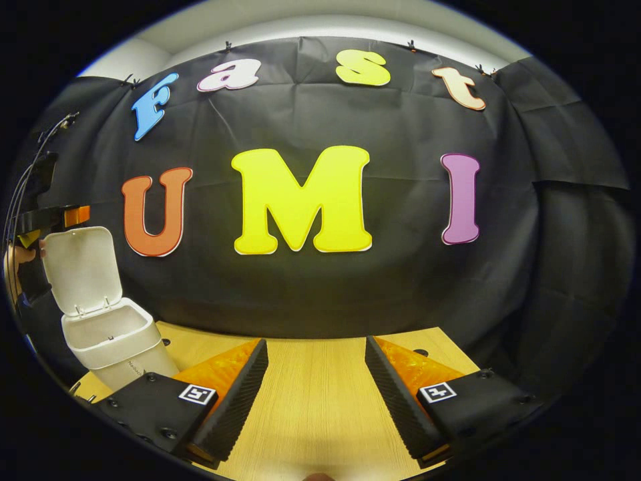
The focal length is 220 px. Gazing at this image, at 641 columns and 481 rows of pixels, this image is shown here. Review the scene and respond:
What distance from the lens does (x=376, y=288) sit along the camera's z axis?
2.181ft

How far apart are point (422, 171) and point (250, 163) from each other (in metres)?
0.544

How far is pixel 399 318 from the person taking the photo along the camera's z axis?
69.1cm

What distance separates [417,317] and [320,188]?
613 millimetres

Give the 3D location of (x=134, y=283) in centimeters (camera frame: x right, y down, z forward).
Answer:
(-80.8, 20.4, 66.1)

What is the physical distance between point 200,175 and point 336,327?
75.7 cm

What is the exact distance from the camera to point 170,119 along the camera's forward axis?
2.000ft

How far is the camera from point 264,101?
602 millimetres

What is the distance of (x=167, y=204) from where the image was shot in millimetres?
633

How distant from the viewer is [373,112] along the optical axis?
1.945 feet

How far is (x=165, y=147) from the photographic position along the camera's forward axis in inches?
24.36

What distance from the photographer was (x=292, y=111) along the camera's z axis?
59.9 cm

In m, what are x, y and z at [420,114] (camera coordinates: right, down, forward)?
(0.351, -0.505, 0.579)

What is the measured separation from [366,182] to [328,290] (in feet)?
1.297

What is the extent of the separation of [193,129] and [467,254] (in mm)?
1136

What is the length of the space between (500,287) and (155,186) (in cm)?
148.2

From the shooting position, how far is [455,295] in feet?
2.213

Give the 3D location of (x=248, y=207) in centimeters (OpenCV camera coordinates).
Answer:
(-22.1, -11.6, 62.8)
